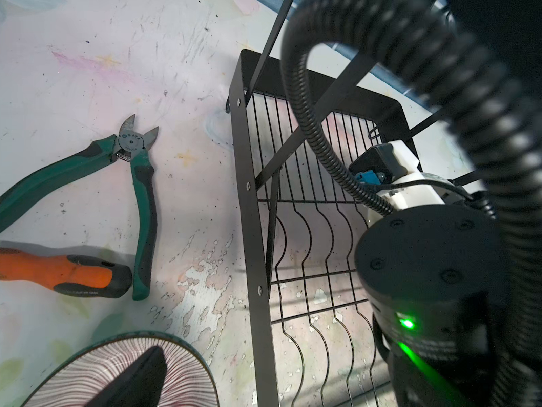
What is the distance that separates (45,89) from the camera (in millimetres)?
244

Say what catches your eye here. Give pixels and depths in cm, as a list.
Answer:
- screwdriver (50, 269): 17.4 cm
- rack (252, 211): 22.1 cm
- table (63, 71): 25.7 cm
- striped bowl (186, 373): 16.7 cm

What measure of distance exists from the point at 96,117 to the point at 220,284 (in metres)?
0.213

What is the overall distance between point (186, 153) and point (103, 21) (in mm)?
182

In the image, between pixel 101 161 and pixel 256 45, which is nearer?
pixel 101 161

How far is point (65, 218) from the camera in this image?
21.1 centimetres

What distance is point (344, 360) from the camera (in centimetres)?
26.8

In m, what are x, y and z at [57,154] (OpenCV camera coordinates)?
(-0.205, -0.043, 0.227)

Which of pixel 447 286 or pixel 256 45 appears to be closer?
pixel 447 286

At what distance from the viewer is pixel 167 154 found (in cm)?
27.0

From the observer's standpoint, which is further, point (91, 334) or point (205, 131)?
point (205, 131)

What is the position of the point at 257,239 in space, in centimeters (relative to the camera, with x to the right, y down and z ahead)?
(-1.2, 3.3, 20.9)

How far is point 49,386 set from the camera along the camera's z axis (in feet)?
0.452

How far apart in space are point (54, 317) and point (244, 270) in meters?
0.167

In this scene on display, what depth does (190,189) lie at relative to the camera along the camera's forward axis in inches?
10.50

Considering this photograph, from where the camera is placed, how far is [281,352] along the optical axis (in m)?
0.243

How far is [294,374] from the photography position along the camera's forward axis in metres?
0.240

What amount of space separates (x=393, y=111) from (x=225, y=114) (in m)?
0.282
